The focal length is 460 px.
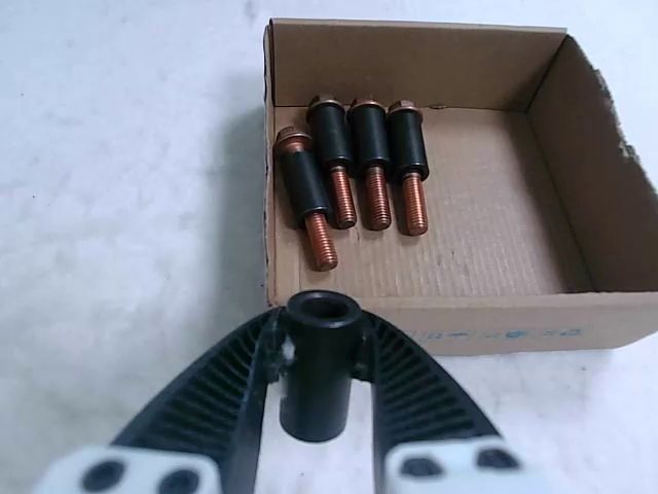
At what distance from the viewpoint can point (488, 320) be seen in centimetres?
16.1

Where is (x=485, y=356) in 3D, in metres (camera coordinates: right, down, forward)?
(0.061, 0.046, 0.194)

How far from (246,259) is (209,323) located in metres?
0.033

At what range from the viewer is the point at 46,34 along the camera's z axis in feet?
0.897

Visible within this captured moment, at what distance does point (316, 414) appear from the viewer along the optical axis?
127mm

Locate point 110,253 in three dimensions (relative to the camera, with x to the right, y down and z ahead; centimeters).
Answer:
(-10.0, 0.3, 20.4)

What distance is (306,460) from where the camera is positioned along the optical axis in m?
0.169

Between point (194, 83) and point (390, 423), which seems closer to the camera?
point (390, 423)

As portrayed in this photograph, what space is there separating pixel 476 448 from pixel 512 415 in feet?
0.387

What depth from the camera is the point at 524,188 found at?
240 mm

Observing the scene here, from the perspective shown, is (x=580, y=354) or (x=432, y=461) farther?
(x=580, y=354)

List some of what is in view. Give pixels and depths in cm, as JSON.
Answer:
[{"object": "black sleeve", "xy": [320, 392], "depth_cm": 12.3}]

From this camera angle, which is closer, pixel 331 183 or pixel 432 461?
pixel 432 461

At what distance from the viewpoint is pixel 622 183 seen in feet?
0.657

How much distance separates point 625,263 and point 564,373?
5.3 cm

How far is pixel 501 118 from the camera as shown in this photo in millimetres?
264

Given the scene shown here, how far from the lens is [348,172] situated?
227 millimetres

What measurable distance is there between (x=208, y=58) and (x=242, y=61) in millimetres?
20
